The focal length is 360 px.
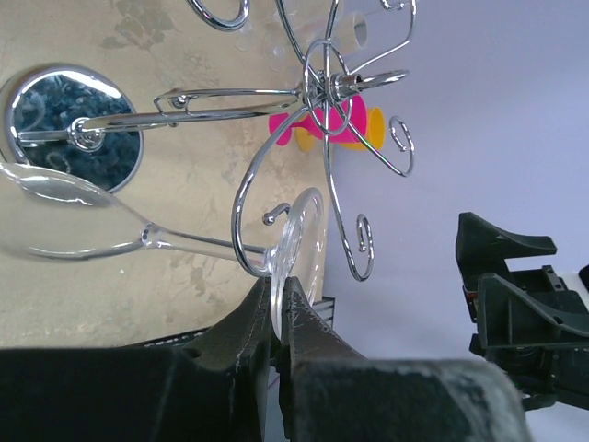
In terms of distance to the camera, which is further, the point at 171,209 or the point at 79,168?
the point at 171,209

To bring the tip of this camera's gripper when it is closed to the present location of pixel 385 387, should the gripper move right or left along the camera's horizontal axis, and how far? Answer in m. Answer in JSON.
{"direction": "right", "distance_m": 0.016}

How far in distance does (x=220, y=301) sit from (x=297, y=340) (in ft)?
1.782

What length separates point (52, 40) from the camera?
1.219 feet

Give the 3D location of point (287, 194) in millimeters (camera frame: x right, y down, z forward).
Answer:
(-24, -61, 742)

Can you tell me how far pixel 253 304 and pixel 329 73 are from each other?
16.0 centimetres

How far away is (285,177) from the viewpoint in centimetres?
73.2

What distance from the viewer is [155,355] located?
0.033m

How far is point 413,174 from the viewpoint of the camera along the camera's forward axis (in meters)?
0.829

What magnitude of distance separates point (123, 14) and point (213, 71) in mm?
150

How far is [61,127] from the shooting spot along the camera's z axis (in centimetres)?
36.4

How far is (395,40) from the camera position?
0.877 metres

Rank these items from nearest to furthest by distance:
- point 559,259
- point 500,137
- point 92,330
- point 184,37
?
point 92,330
point 184,37
point 559,259
point 500,137

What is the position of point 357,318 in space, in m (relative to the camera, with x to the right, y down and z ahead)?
(0.145, 0.233, 0.889)

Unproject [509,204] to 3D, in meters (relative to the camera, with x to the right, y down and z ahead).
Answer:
(0.430, -0.040, 0.726)

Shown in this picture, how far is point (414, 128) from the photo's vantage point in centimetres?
83.5

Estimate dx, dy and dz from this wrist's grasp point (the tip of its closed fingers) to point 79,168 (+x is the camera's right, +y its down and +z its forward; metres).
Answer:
(-0.227, -0.085, 0.232)

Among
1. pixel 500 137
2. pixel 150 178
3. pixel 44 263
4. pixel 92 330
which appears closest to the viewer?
pixel 44 263

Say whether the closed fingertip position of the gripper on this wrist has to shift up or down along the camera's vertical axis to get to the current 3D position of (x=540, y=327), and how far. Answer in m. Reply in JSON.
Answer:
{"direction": "down", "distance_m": 0.066}

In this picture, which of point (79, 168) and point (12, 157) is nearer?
point (12, 157)

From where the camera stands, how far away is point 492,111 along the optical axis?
0.749 meters

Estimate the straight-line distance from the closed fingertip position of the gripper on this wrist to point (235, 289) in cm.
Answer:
49.6

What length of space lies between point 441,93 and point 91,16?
694 millimetres

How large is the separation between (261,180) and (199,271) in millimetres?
209

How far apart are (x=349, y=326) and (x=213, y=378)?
0.901 m

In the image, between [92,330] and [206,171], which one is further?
[206,171]

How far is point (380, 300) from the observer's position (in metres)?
0.859
